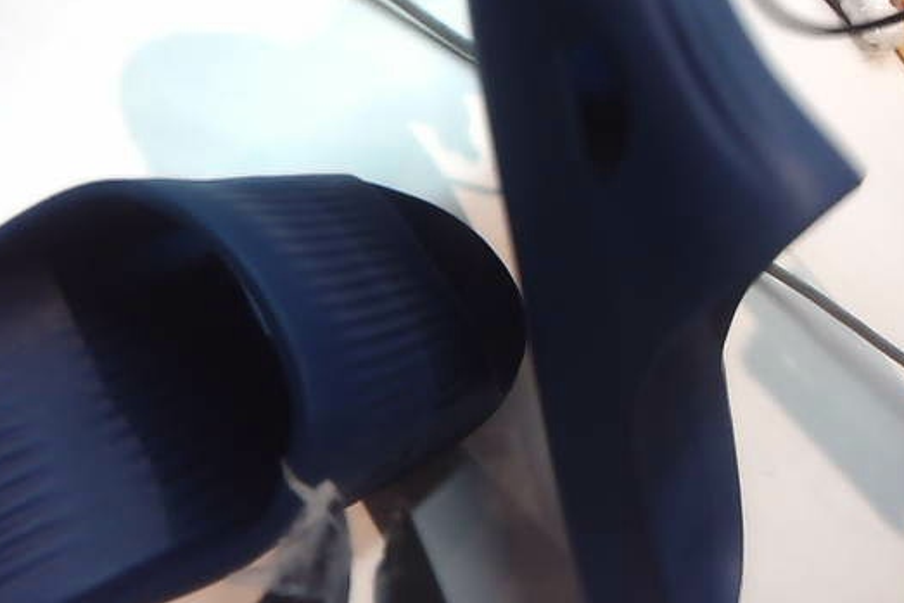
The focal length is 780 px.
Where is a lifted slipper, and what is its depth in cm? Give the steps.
Position in the image: (616, 201)
Opposite edges: (510, 232), (857, 170)
Apparent size = sqrt((857 - 510)**2 + (232 - 170)**2) = 352 px
Real size ~ 8.5 cm
Depth = focal length * real size / apparent size = 780 * 8.5 / 352 = 18.8 cm
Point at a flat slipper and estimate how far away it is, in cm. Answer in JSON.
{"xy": [135, 372], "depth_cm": 22.0}
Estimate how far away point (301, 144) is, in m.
0.321
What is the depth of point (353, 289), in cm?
21.4
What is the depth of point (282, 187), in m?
0.236
